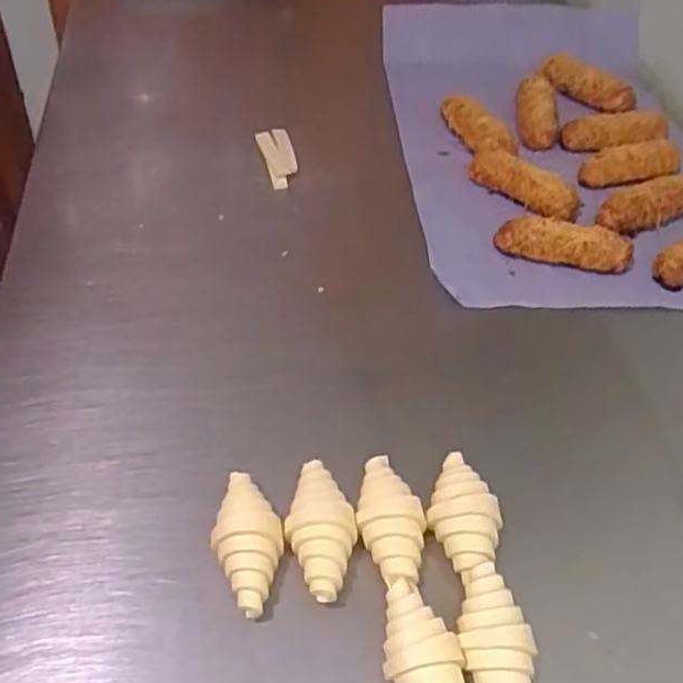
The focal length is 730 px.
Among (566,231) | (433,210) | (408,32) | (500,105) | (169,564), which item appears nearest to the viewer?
(169,564)

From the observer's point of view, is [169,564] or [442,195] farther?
[442,195]

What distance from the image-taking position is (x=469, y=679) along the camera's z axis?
1.517 feet

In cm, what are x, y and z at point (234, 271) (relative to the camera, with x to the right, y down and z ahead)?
(-10.7, -7.1, 73.3)

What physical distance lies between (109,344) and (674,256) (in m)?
0.552

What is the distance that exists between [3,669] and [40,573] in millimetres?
66

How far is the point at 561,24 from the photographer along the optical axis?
1.113 meters

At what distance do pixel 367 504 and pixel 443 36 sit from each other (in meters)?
0.815

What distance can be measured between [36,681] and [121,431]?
0.644ft

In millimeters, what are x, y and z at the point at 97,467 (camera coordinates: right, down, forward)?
(-190, 99, 560)

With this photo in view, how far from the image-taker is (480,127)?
902 millimetres

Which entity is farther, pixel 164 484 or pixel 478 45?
pixel 478 45

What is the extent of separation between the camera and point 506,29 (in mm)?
1106

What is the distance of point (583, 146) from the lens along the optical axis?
91.8 cm

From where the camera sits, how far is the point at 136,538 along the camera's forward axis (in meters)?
0.518

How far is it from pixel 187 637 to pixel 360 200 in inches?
18.33

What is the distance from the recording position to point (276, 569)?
0.492 metres

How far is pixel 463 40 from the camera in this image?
110.3 centimetres

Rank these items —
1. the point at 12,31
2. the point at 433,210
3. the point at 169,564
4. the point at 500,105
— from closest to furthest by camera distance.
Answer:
the point at 169,564
the point at 433,210
the point at 500,105
the point at 12,31

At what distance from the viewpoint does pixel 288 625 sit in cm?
48.6

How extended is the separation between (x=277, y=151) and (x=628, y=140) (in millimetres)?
433

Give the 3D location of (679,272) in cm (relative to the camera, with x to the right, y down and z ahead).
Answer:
(33.4, -6.8, 74.2)

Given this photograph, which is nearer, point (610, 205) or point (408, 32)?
point (610, 205)
